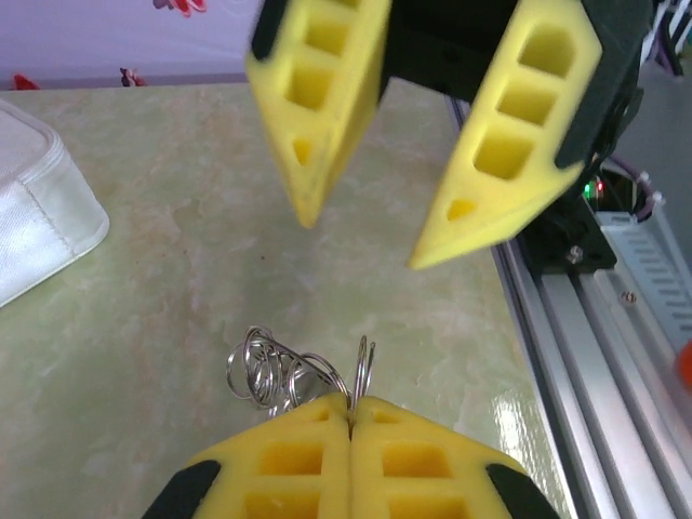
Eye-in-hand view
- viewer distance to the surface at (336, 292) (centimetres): 34.1
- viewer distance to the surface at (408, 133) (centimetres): 49.8
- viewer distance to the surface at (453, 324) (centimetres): 31.6
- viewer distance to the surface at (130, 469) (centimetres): 25.4
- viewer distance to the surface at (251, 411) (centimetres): 27.6
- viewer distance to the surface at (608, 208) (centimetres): 40.1
